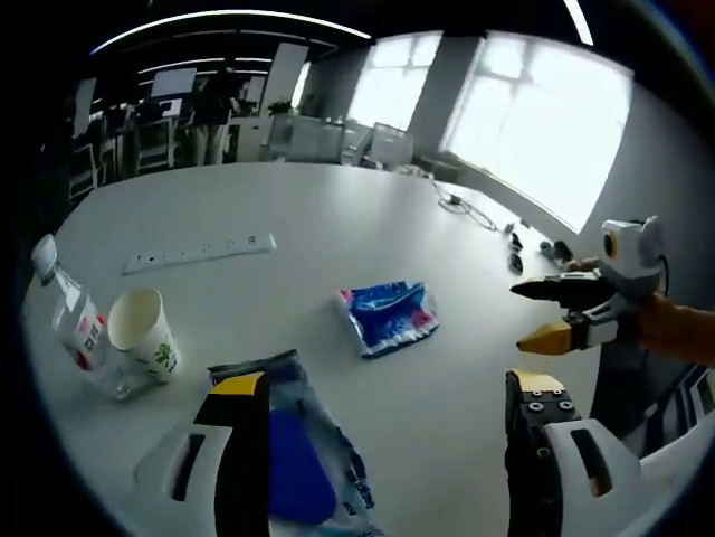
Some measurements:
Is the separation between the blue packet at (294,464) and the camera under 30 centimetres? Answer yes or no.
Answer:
yes
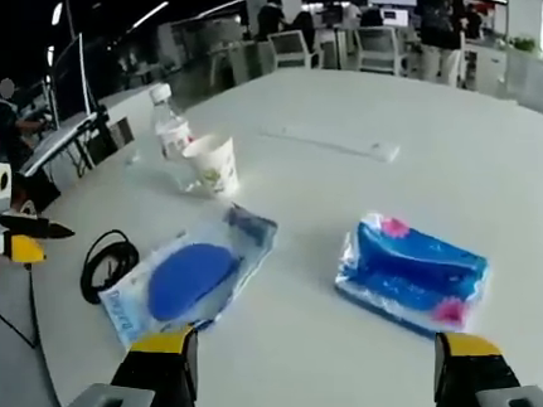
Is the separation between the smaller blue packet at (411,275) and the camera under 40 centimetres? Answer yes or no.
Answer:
yes
